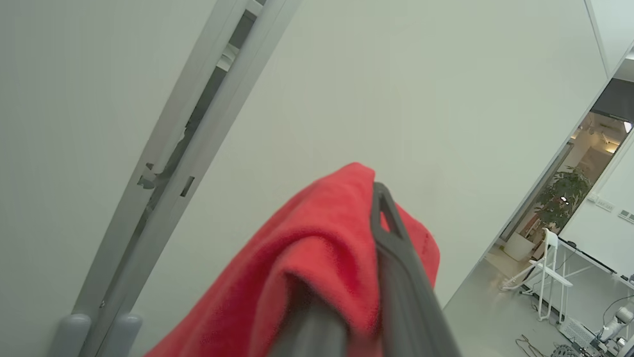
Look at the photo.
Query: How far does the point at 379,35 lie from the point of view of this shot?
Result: Around 514 millimeters
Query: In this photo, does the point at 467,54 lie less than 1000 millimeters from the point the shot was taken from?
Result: Yes
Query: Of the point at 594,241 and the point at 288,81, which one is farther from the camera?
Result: The point at 594,241
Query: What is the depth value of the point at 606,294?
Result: Around 2667 millimeters
